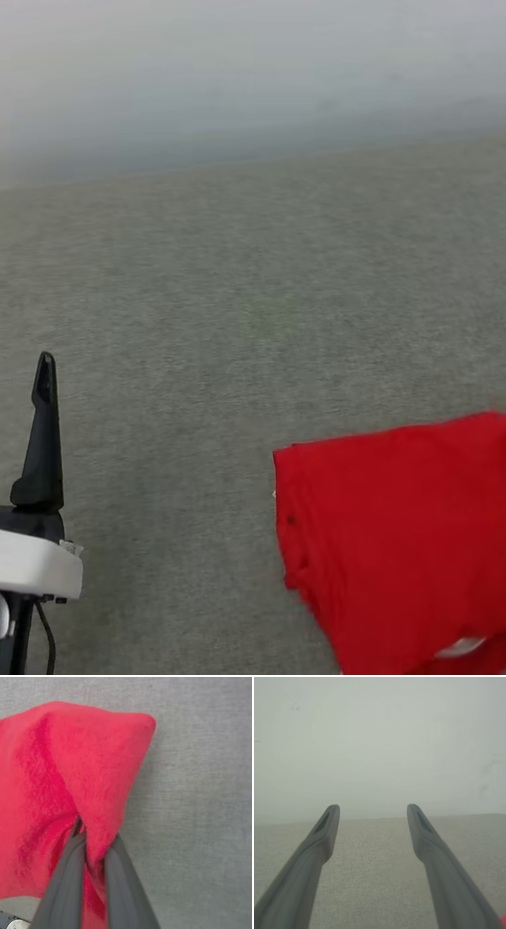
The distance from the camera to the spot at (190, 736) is 142 mm.
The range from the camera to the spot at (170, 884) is 141 mm.
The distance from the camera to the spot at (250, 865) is 135 mm.
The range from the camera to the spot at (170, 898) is 141 mm.
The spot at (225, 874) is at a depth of 137 mm.
